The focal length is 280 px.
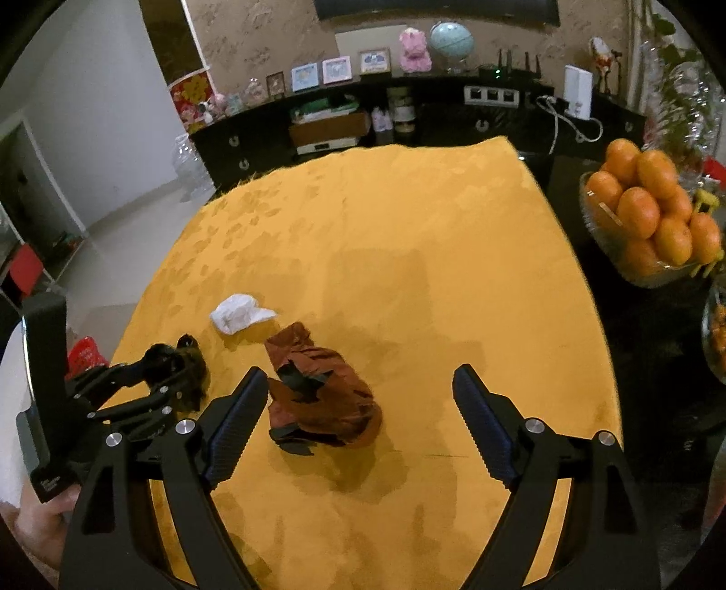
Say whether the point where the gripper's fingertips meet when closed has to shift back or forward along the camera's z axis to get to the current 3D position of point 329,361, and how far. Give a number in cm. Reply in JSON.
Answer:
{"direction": "forward", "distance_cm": 4.6}

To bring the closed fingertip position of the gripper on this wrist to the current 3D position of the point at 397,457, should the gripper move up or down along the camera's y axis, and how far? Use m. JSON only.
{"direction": "down", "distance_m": 0.066}

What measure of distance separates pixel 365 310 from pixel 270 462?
0.471 ft

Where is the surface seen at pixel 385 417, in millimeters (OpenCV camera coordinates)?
(17, 81, 177)

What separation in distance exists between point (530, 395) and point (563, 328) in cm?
6.6

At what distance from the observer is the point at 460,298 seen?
224mm

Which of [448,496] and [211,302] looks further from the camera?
[211,302]

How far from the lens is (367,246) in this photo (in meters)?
0.287

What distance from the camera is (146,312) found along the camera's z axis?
0.971ft

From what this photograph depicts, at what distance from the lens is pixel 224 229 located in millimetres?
370

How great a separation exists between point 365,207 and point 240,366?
0.762 ft

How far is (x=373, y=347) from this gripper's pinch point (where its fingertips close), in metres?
0.084

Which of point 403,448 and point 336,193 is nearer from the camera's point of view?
point 403,448

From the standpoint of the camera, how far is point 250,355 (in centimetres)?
22.8

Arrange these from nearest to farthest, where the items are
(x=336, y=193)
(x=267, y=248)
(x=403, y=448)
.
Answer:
(x=403, y=448)
(x=267, y=248)
(x=336, y=193)

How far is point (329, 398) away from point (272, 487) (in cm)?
9.4

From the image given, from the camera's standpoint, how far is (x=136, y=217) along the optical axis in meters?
1.708

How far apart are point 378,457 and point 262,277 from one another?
0.694 feet

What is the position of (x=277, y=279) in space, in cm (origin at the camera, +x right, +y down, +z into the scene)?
(-8.6, -2.0, 28.1)

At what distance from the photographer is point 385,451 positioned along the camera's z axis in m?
0.162

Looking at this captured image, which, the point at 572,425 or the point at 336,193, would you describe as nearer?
the point at 572,425

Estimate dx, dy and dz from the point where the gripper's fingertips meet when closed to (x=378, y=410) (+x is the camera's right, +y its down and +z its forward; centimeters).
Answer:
(0.9, 2.6, 1.9)

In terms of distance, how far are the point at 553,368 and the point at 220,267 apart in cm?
35.9

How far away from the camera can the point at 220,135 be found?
1035mm

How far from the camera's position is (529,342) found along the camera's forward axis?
7.28 inches

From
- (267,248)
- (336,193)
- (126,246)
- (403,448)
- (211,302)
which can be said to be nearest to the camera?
(403,448)

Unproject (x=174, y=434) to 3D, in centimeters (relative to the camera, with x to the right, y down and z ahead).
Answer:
(-5.7, 4.1, 6.4)
